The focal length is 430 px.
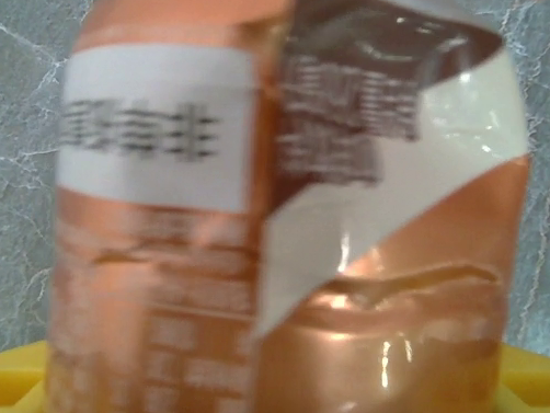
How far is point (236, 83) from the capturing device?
45 millimetres

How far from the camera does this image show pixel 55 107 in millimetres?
102

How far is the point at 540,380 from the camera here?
0.236ft

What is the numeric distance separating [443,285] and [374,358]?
12 millimetres

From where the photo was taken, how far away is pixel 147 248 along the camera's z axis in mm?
45

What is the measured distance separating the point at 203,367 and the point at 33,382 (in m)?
0.04

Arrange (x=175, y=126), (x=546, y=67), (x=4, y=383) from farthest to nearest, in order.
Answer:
1. (x=546, y=67)
2. (x=4, y=383)
3. (x=175, y=126)

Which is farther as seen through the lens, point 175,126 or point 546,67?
point 546,67

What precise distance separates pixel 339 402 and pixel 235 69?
37mm

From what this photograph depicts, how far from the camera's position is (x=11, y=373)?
0.07m

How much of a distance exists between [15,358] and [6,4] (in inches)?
3.35

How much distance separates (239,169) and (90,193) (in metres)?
0.02

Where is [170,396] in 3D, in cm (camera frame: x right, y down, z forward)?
(-1.1, 2.0, 4.5)

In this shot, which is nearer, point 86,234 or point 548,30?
point 86,234

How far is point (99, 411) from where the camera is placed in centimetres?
4.8

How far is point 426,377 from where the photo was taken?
4.8cm

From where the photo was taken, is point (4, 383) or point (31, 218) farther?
point (31, 218)

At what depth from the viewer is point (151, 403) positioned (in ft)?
0.15

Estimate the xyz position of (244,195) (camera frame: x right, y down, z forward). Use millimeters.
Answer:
(-3, -1, 45)

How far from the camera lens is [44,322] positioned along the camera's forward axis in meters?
0.10

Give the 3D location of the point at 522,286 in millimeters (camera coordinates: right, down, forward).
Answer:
(55, 18, 96)

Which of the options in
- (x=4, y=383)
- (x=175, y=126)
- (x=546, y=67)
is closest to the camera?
(x=175, y=126)

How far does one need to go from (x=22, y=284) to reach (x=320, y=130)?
0.287 ft
